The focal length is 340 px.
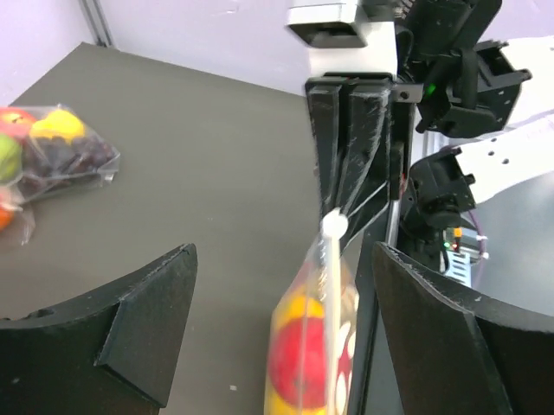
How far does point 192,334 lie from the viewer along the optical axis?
0.440 metres

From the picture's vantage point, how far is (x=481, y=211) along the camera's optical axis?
0.580 m

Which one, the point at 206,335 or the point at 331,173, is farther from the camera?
the point at 206,335

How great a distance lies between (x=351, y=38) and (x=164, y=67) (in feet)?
2.126

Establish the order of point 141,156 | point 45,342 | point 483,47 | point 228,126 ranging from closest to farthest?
1. point 45,342
2. point 483,47
3. point 141,156
4. point 228,126

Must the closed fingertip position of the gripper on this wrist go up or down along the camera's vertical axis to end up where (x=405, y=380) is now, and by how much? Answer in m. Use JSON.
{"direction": "down", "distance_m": 0.036}

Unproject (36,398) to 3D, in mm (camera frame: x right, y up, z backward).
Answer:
(-43, -34, -59)

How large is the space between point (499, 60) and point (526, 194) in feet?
1.359

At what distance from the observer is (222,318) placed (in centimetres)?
45.3

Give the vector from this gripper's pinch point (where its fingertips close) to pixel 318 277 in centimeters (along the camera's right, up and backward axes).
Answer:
(2.6, -3.2, -9.9)

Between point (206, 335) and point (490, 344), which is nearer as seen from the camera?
point (490, 344)

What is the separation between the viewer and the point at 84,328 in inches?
2.66

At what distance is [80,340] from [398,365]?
0.097 meters

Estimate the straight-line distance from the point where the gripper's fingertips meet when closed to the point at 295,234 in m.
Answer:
0.384

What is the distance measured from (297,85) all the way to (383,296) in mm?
704

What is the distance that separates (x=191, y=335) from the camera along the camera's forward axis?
1.438 ft

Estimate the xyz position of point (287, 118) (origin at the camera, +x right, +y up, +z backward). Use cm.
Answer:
(1.3, 17.8, -67.4)

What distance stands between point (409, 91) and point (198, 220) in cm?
39.5

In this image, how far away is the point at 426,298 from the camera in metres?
0.091

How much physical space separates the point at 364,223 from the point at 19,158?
1.687 feet

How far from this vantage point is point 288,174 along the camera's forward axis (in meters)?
0.598

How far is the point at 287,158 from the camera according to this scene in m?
0.617

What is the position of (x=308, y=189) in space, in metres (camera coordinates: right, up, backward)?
(0.047, 0.031, -0.583)

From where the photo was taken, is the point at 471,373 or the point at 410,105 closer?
the point at 471,373

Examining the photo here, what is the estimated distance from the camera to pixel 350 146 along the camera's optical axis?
0.740ft

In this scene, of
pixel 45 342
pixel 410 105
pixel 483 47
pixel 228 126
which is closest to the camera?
pixel 45 342

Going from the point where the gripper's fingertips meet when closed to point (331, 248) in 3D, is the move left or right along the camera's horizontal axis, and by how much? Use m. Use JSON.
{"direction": "right", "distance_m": 0.032}
